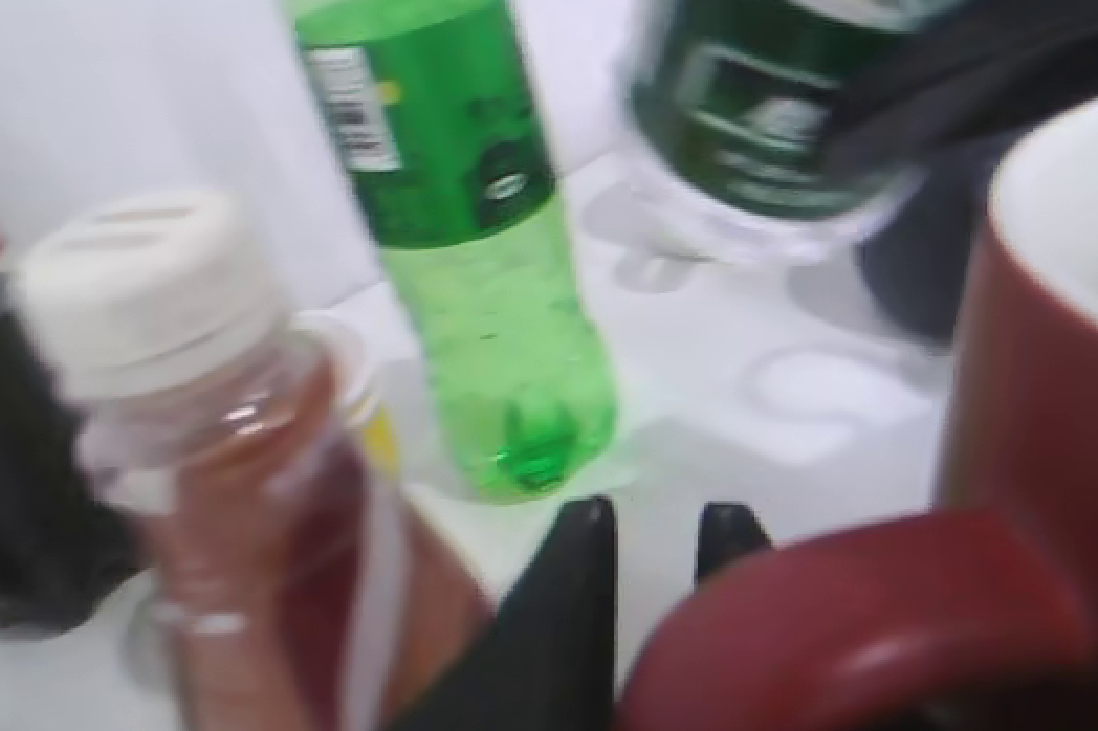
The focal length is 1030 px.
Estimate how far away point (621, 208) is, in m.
0.489
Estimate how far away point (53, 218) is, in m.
0.389
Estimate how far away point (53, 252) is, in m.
0.138
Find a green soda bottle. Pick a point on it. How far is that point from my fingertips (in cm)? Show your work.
Where the fingertips would meet: at (654, 600), depth ≈ 12.0 cm
Green soda bottle: at (438, 168), depth ≈ 26.6 cm
Ahead = object depth - fingertip depth = 26.6 - 12.0 = 14.6 cm
Right of the fingertips ≈ -5.2 cm
Down from the fingertips ≈ -6.8 cm
Total distance = sqrt(ahead^2 + right^2 + down^2) = sqrt(14.6^2 + (-5.2)^2 + (-6.8)^2) = 16.9 cm
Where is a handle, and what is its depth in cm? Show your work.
Pixel: (851, 635)
Edge pixels: (787, 548), (865, 722)
Apparent size = sqrt((865 - 787)^2 + (722 - 548)^2) = 191 px
Real size ≈ 1.3 cm
Distance = focal length * real size / apparent size = 1030 * 1.3 / 191 = 7.0 cm
